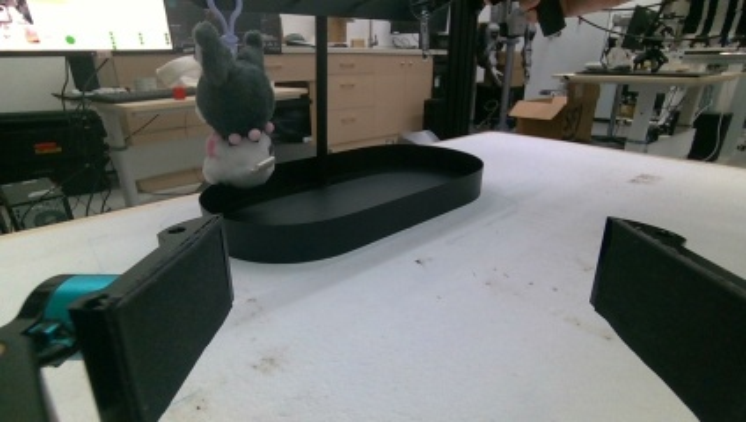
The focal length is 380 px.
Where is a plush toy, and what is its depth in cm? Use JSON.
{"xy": [234, 87], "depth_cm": 28.7}
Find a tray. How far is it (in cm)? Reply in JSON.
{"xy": [338, 199], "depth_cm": 38.2}
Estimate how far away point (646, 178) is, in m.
0.459
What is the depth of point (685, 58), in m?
1.690
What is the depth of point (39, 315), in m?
0.062
